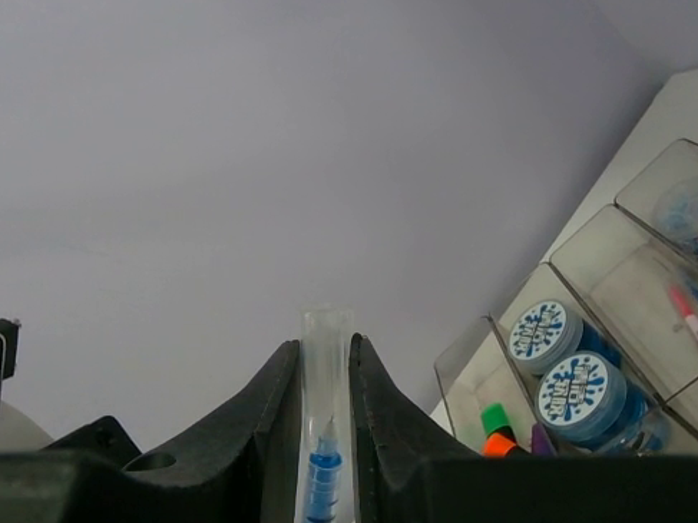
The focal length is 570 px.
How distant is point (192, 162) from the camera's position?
56.3 centimetres

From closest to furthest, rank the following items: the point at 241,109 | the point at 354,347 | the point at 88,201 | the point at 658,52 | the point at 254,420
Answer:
1. the point at 254,420
2. the point at 354,347
3. the point at 88,201
4. the point at 241,109
5. the point at 658,52

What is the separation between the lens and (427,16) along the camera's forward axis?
0.619m

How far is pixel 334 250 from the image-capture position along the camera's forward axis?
615mm

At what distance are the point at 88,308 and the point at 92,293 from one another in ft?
0.053

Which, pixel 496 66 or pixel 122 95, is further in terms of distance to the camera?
pixel 496 66

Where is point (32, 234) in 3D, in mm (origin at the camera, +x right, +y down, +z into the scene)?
(-295, -25, 523)

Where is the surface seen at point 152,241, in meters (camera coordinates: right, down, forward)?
(-0.194, -0.020, 0.558)

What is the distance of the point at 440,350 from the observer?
2.186 ft

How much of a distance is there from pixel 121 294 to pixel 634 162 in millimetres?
570

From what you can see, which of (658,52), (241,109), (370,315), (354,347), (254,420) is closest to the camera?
(254,420)

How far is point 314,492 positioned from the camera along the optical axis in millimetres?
155

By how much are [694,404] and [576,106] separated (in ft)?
1.451

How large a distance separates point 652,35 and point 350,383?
0.712m

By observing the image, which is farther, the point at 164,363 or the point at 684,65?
the point at 684,65

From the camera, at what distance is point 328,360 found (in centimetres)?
14.8

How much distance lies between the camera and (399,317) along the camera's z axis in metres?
0.646

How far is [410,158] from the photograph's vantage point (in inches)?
24.79

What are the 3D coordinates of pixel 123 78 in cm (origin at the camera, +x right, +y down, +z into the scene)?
(-21.2, -17.3, 53.6)

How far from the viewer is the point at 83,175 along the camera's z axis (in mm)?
533

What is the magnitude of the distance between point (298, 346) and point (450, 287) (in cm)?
53.3

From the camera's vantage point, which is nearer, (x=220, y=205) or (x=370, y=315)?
(x=220, y=205)

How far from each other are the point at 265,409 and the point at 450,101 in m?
0.591
